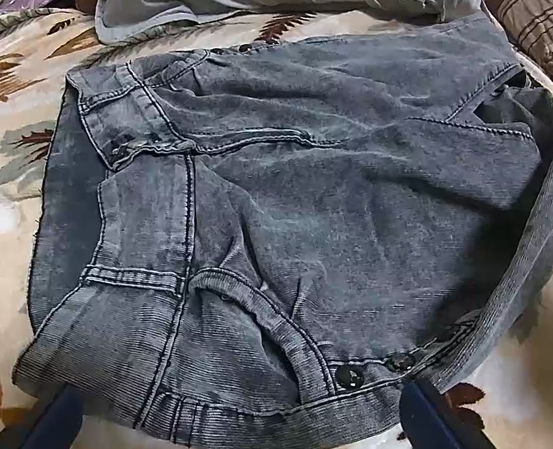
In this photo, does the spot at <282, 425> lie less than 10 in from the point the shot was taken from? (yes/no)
Yes.
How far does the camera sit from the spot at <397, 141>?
About 264 mm.
